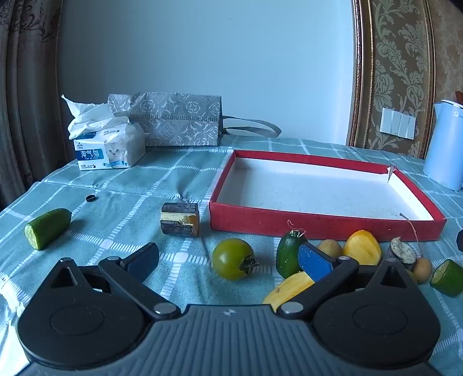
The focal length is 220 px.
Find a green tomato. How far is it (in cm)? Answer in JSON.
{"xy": [233, 262], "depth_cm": 15.9}
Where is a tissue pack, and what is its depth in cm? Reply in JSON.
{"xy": [108, 147], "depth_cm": 35.7}
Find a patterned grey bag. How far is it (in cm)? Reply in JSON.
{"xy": [176, 119], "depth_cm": 47.5}
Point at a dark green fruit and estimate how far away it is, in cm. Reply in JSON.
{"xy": [286, 254], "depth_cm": 16.6}
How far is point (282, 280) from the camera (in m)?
0.171
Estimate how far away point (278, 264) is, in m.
0.174
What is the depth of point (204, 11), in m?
0.575
